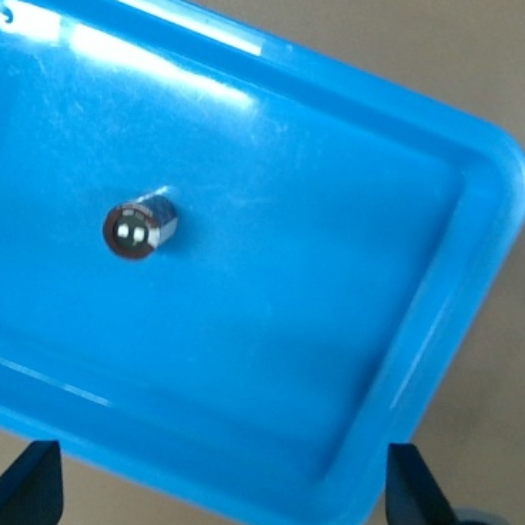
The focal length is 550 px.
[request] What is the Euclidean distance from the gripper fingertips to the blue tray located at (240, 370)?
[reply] That's about 17.9 cm.
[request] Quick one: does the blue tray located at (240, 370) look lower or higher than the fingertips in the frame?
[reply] The blue tray located at (240, 370) is higher in the frame.
